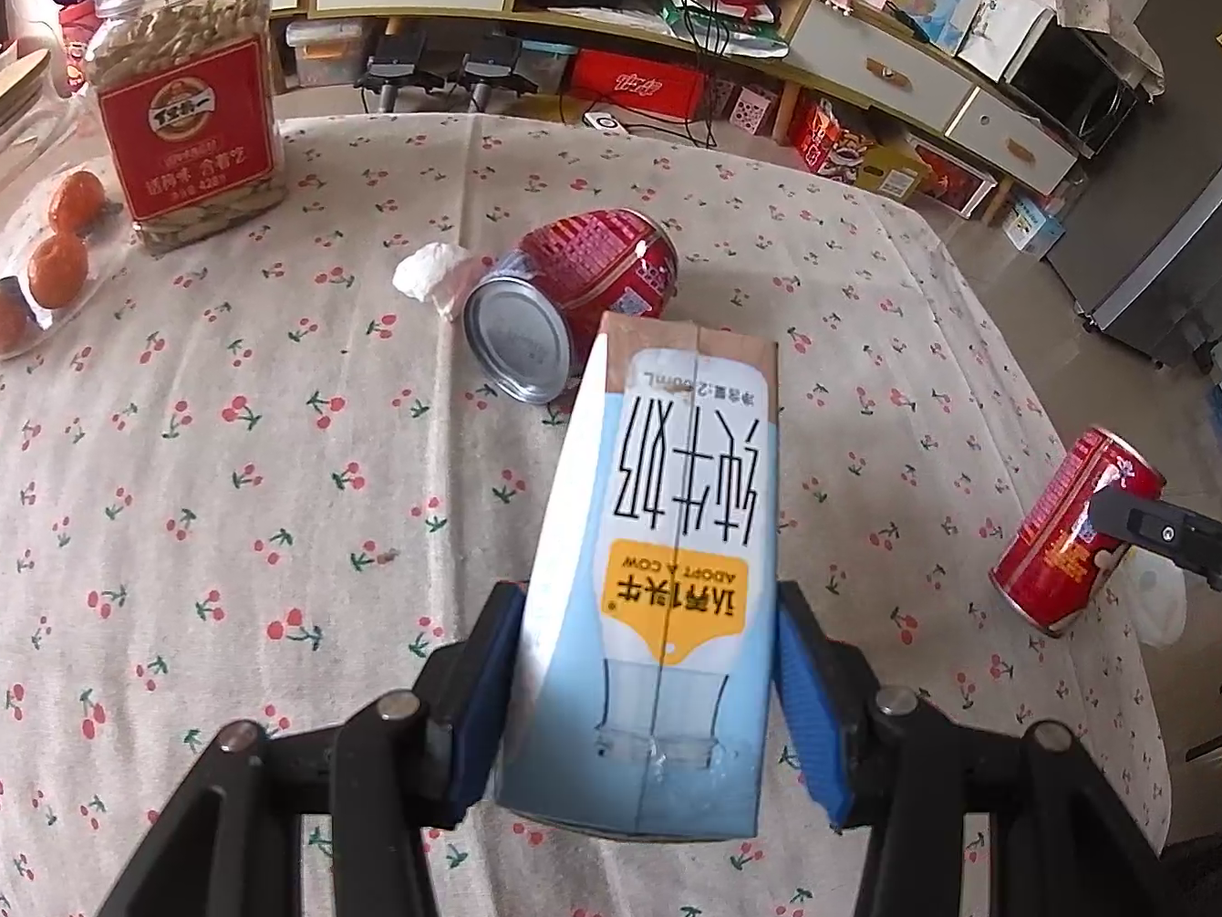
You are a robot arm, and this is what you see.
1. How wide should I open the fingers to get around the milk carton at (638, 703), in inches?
1.8 inches
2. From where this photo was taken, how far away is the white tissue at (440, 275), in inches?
7.9 inches
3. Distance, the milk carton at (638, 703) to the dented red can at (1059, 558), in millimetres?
196 millimetres
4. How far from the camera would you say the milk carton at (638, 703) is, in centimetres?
8.9 centimetres
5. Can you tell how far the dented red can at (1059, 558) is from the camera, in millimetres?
182 millimetres
